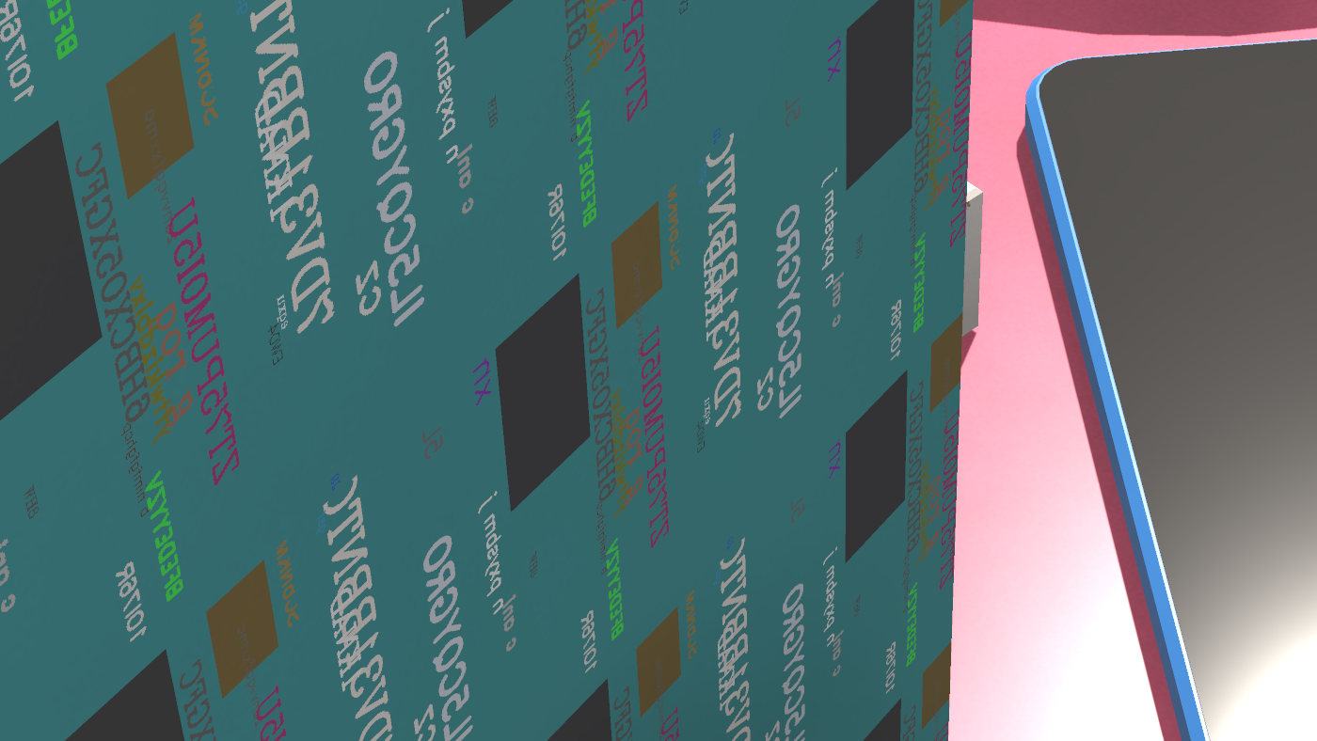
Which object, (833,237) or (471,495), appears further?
(833,237)

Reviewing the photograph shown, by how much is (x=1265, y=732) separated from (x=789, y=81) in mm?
156

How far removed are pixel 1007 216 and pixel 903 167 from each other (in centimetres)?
18.4

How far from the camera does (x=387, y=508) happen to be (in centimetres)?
27.8

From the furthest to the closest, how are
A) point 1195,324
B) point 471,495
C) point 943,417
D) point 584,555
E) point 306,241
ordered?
point 1195,324, point 943,417, point 584,555, point 471,495, point 306,241

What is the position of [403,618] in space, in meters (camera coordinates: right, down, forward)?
(-0.022, 0.021, 0.288)

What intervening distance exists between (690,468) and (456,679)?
35 millimetres

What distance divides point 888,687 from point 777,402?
0.214ft

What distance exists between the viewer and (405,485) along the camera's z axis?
11.00 inches

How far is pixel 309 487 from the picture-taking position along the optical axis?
0.267 m

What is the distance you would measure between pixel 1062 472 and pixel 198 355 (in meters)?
0.246

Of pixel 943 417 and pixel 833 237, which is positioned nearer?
pixel 833 237

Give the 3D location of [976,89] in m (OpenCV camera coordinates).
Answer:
(0.051, -0.045, 0.539)

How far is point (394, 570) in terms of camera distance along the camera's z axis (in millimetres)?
283

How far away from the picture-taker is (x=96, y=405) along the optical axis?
0.240 m

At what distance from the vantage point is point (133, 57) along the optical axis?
0.747 feet

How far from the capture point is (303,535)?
26.9 cm

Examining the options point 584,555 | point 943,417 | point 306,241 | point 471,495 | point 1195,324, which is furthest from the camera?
point 1195,324

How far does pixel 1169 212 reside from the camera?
50.3cm

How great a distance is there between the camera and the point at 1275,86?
52.3cm

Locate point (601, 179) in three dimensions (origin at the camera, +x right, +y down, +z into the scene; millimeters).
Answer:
(-5, -16, 286)

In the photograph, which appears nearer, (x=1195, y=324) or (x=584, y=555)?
(x=584, y=555)

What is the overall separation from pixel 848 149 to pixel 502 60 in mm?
64
